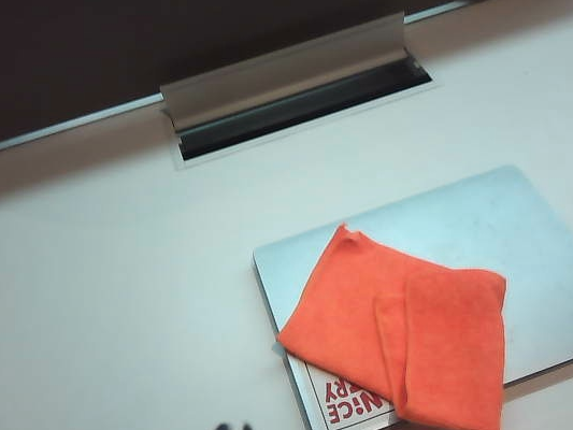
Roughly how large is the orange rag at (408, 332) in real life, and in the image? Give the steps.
True size ~ 19.0 cm
Edge pixels: (301, 298), (503, 363)
Size in the image = sqrt((503 - 301)**2 + (363 - 298)**2) = 212 px
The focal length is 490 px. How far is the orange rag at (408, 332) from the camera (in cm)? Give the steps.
Distance from the camera = focal length * true size / size in the image = 490 * 19.0 / 212 = 43.9 cm
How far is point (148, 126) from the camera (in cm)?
73.0
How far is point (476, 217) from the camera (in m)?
0.54
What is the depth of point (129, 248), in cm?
60.1
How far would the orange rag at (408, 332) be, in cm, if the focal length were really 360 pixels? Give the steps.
Distance from the camera = focal length * true size / size in the image = 360 * 19.0 / 212 = 32.3 cm
